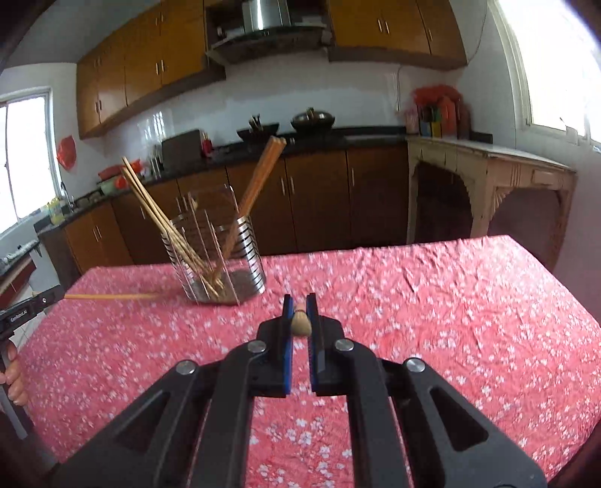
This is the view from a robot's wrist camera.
Quick one: depth of the pale carved side table near (488,180)? 55.1cm
what is distance of the spot at (326,97) to the camera 159.8cm
How far back is the spot at (305,373) relative to the spot at (282,363), as seen by the camera? 15.4cm
What's the depth of the spot at (212,64) in this frame? 122.9cm
Say the depth of the spot at (450,125). 128.5cm
Depth reading at the spot at (334,47)? 116.0cm
What distance separates the spot at (194,327) from the camera? 30.2cm
